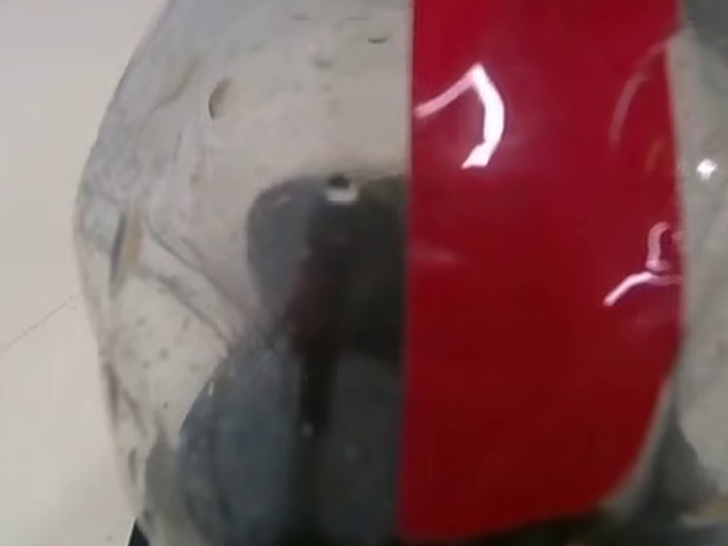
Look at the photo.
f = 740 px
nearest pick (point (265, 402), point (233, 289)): Point (265, 402).
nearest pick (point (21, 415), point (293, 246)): Point (293, 246).
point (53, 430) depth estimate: 241 mm.
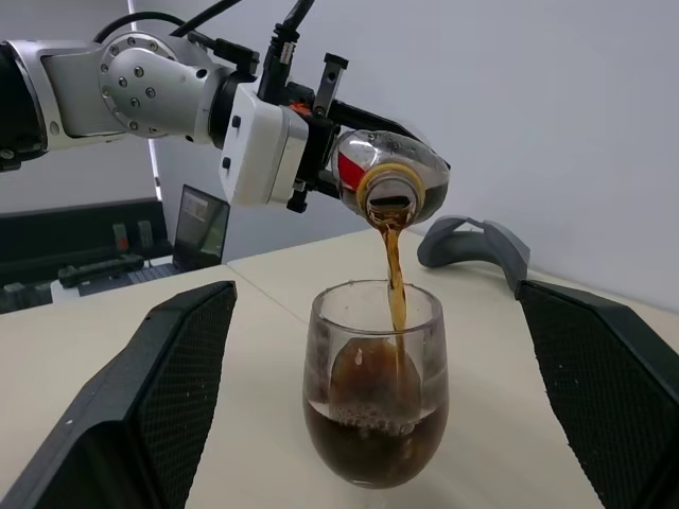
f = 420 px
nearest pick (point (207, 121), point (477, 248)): Point (207, 121).
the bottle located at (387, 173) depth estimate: 189 mm.
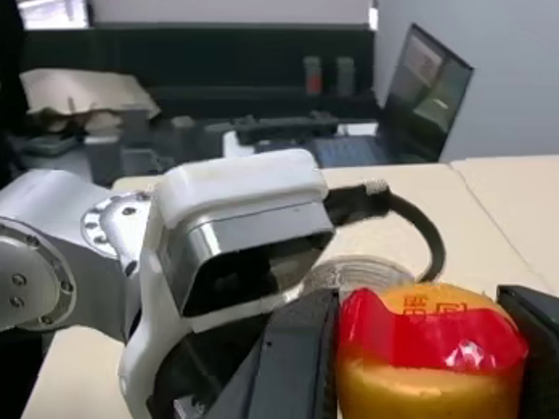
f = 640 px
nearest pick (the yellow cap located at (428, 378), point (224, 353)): The yellow cap located at (428, 378).
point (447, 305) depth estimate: 88 mm.
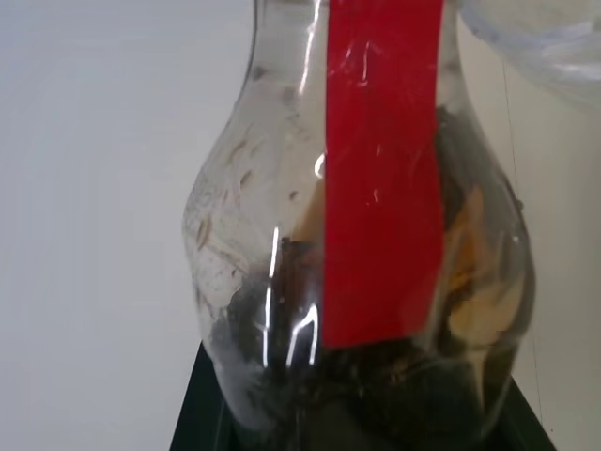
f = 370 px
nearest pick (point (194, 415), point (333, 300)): Point (194, 415).
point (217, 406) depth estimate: 62 mm.
